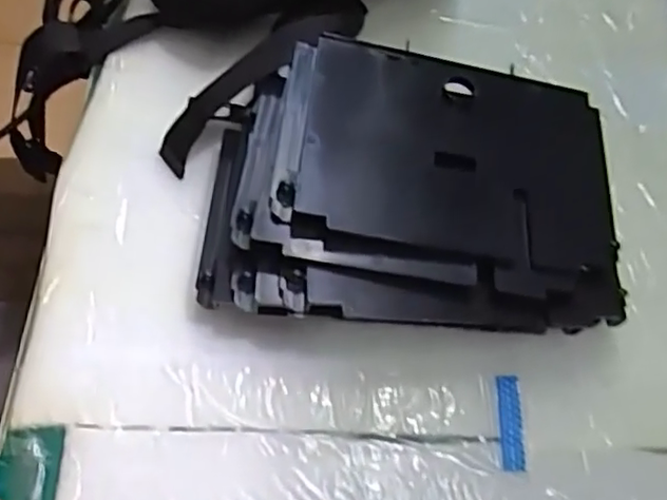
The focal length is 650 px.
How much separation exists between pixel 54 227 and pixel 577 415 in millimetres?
315

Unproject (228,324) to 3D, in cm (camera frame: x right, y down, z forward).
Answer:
(-5.8, 4.1, 36.3)

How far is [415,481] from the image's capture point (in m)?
0.326

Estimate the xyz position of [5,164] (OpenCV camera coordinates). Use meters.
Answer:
(-0.375, -0.098, 0.757)

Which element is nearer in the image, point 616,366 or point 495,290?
point 495,290

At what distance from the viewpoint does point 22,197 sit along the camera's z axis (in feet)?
2.607

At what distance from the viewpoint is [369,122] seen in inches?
13.53

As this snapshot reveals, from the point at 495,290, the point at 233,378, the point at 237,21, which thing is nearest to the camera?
the point at 495,290

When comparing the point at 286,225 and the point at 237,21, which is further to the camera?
the point at 237,21

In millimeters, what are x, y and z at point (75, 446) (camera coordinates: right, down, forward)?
(-130, 99, 333)

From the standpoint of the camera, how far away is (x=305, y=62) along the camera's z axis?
0.367m

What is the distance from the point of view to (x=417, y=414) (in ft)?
1.121

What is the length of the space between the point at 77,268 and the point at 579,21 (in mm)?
386

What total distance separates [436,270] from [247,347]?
11.2 cm

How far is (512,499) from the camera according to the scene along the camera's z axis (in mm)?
323

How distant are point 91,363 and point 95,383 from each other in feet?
0.041

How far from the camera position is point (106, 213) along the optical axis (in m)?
0.397

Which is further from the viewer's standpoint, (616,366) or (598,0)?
(598,0)

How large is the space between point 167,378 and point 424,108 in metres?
0.200

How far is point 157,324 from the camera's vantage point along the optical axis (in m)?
0.363

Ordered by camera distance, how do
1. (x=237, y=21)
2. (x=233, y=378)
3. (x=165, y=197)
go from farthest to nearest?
(x=237, y=21) > (x=165, y=197) > (x=233, y=378)

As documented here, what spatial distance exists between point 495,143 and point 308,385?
0.167 m

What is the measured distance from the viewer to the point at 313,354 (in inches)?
13.99
